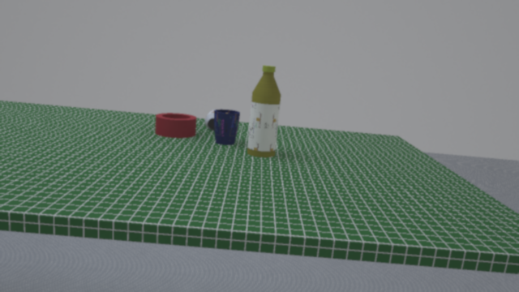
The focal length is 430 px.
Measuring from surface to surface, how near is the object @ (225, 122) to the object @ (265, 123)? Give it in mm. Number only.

58

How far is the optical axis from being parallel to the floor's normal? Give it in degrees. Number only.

77

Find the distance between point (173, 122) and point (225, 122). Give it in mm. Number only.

143

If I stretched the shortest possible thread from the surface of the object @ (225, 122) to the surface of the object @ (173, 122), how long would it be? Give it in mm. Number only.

67

